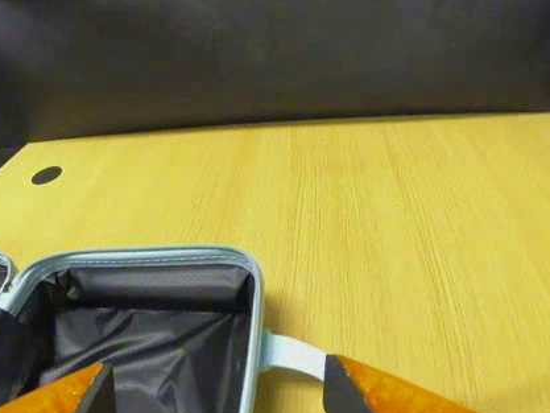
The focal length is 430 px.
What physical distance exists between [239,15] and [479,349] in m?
0.515

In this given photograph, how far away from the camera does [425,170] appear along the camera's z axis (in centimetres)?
52.4

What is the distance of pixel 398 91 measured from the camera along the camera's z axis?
1.956 feet

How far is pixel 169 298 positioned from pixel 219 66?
38.9cm

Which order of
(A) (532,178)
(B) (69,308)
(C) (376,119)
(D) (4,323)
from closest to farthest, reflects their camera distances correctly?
(D) (4,323), (B) (69,308), (A) (532,178), (C) (376,119)

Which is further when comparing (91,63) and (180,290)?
(91,63)

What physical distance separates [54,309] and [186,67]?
1.351 feet

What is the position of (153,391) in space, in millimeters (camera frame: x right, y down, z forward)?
(-86, 160, 281)

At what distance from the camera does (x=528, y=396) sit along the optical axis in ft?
0.880

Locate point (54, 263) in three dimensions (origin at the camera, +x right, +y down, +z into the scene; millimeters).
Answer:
(-190, 59, 330)

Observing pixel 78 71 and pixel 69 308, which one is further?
pixel 78 71

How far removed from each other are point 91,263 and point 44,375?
0.397 feet

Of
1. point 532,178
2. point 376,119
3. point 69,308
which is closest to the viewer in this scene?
point 69,308

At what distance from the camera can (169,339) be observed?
1.035ft

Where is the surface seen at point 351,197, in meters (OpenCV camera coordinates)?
(0.090, -0.012, 0.489)

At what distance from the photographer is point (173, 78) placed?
57.5 cm

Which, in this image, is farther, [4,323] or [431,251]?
[431,251]

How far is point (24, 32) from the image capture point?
491 millimetres

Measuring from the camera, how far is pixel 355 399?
12.6 cm

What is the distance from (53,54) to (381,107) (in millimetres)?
508

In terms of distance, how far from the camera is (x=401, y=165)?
0.534m

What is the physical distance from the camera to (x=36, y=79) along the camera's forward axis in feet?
1.828

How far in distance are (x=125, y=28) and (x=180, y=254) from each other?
394 mm
